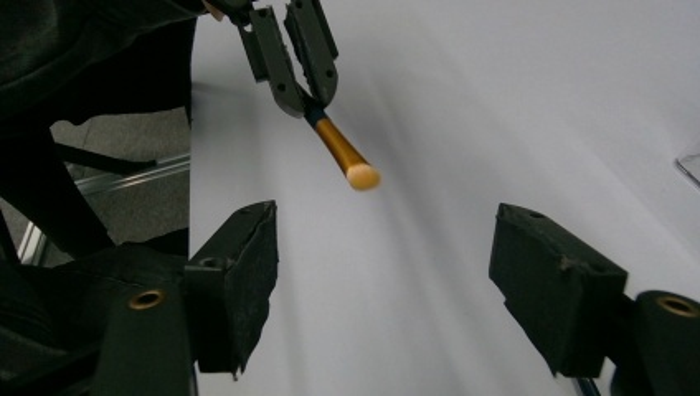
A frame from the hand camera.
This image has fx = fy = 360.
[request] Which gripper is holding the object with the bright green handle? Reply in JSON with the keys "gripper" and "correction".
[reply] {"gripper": "the one at the top of the view", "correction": "The handle is orange-brown, not bright green."}
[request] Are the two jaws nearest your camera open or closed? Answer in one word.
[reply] Open
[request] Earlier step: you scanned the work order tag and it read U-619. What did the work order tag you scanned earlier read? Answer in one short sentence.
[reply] The work order tag read U-619.
[request] Compute the depth of the surface at <666, 23> in camera coordinates. Report lengths in centimetres.
[reply] 31.0 cm
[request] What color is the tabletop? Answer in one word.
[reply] White
[request] What's the straight distance from the held brush near <342, 152> over to the surface at <608, 177>, in centimetres?
[reply] 20.5 cm
[request] I need to know: is the held brush near <342, 152> over 8 cm from the camera?
[reply] yes
[request] what is distance of the surface at <177, 190> to the camera
Report lengths in centimetres.
[reply] 110.2 cm
